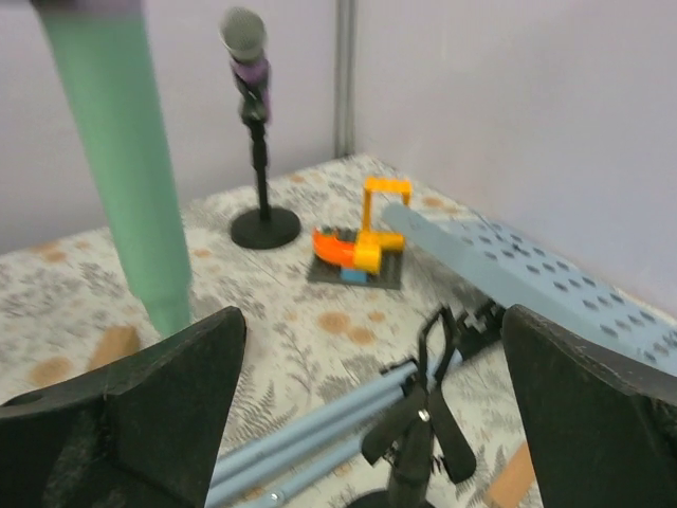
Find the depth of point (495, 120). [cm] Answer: Maybe 69.8cm.
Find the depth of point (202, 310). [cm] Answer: Maybe 57.5cm.
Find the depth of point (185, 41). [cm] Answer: Maybe 71.9cm.
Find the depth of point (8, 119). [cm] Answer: Maybe 63.5cm.
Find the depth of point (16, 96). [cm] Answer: Maybe 62.9cm.
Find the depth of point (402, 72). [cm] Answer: Maybe 81.6cm.
